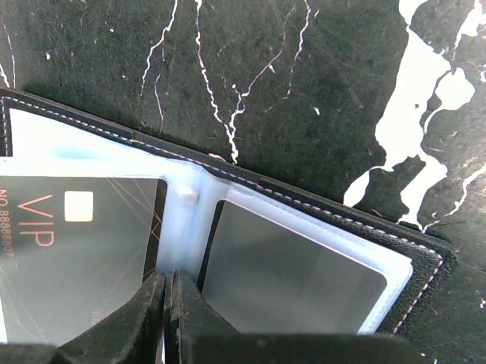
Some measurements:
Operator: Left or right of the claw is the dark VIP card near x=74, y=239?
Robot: Left.
